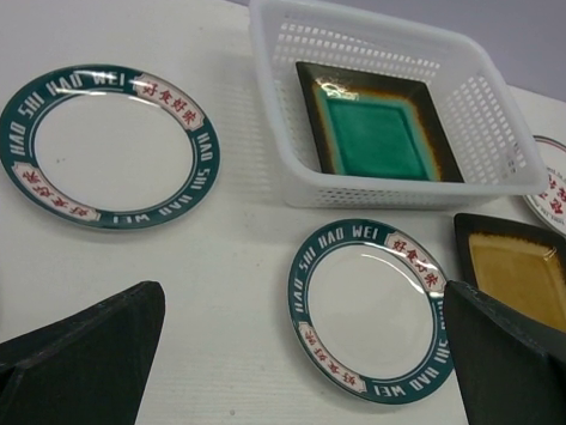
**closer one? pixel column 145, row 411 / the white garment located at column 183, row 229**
White garment not found.

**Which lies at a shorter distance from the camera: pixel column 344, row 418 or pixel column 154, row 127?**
Pixel column 344, row 418.

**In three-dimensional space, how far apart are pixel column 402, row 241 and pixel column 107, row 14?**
0.433 metres.

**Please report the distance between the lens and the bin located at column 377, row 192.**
0.477 metres.

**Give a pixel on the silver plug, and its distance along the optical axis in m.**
Can't see any silver plug.

